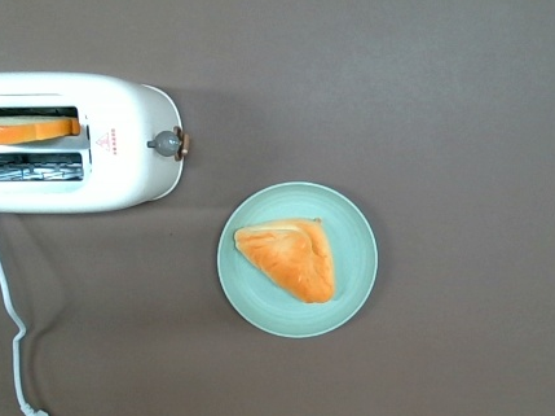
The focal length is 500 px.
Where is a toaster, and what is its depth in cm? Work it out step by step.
Position in the image: (118, 157)
Edge pixels: (51, 73), (51, 211)
Size in pixels = 211 - 73 = 138 px
Physical size ~ 12.7 cm
Distance = focal length * physical size / size in pixels = 500 * 12.7 / 138 = 46.0 cm
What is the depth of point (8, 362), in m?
0.697
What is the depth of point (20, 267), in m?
0.662
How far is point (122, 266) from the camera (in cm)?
65.6
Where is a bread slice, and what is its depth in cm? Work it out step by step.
Position in the image: (290, 249)
Edge pixels: (278, 220), (293, 295)
Size in pixels = sqrt((293 - 278)**2 + (295 - 220)**2) = 76 px
Physical size ~ 9.4 cm
Distance = focal length * physical size / size in pixels = 500 * 9.4 / 76 = 61.8 cm
